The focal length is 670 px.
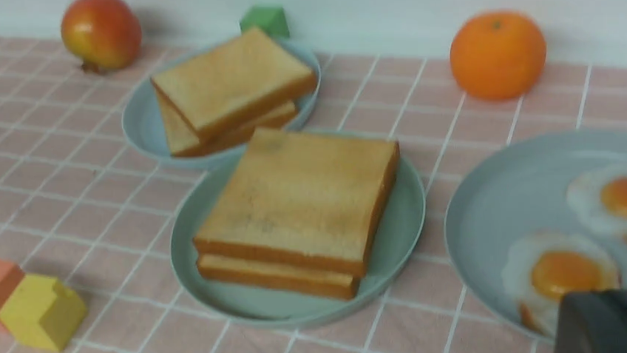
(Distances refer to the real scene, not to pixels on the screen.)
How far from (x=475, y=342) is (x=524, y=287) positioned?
0.046 metres

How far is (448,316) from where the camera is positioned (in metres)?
0.413

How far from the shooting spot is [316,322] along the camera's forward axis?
0.413 meters

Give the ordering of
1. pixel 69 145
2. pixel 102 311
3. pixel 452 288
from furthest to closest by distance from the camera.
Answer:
pixel 69 145
pixel 102 311
pixel 452 288

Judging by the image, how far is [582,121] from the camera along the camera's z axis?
517 millimetres

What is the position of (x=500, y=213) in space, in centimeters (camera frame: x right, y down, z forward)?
(12.9, 2.6, 46.0)

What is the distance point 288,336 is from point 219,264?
0.231 ft

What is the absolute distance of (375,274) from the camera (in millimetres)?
446

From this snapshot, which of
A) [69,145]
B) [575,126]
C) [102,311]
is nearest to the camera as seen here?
[102,311]

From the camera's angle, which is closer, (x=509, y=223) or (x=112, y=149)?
(x=509, y=223)

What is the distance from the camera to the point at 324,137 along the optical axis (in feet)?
1.619

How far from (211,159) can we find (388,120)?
0.153m

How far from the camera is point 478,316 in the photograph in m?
0.409

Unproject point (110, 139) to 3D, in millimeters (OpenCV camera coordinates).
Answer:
(-190, -35, 638)

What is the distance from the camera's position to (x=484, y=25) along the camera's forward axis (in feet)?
1.753

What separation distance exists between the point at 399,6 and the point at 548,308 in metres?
0.337

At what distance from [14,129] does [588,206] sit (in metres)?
0.546

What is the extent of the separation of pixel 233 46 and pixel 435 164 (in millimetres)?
243

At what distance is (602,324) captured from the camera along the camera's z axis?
94mm

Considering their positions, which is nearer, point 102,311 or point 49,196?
point 102,311

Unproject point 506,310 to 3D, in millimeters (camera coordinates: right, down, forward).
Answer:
(116, 81, 401)

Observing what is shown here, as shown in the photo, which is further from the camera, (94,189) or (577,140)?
(94,189)

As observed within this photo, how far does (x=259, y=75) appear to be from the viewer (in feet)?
1.957
